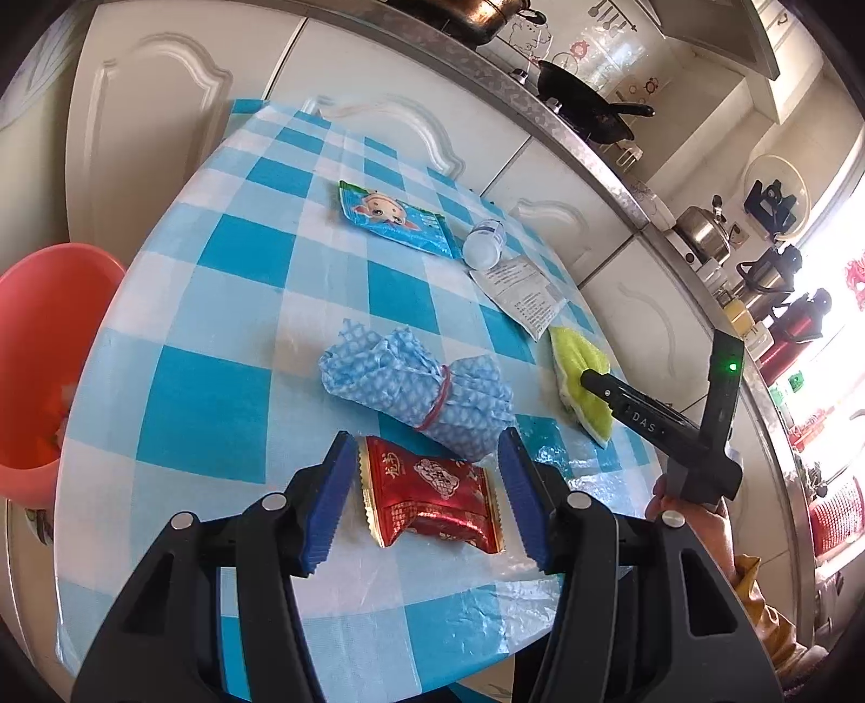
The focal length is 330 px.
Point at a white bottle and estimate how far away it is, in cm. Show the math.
Location: (484, 246)
Endpoints: (465, 239), (502, 250)
Size in the image = sqrt((502 - 465)**2 + (250 - 239)**2) = 39 px
Actual size ~ 3.8 cm
Distance from the camera = focal length * actual size / size in the image = 330 * 3.8 / 39 = 32.2 cm
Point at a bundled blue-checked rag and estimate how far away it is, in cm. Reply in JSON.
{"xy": [422, 384], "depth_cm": 15.0}
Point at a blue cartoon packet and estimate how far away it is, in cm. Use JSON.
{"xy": [395, 219], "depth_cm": 27.7}
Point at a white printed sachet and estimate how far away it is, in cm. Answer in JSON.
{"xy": [519, 287], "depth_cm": 34.8}
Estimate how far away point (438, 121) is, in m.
0.428
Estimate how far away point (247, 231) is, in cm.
18.5
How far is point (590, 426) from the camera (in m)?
0.282
